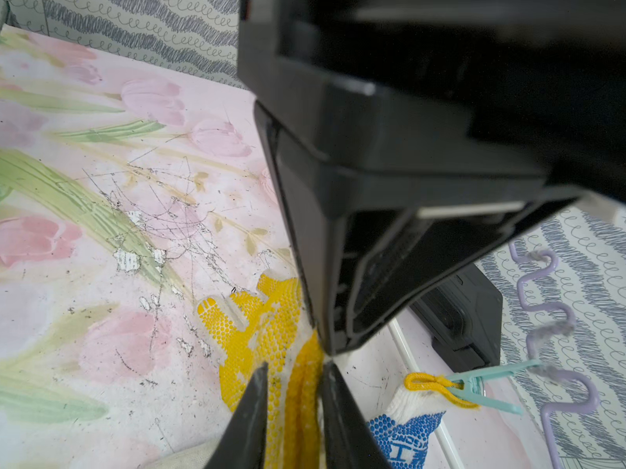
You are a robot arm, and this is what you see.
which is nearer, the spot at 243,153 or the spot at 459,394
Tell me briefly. Looks like the spot at 459,394.
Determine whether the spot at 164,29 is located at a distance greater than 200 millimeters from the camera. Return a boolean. True
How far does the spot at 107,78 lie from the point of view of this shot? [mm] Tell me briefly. It's roughly 363 millimeters from the lens.
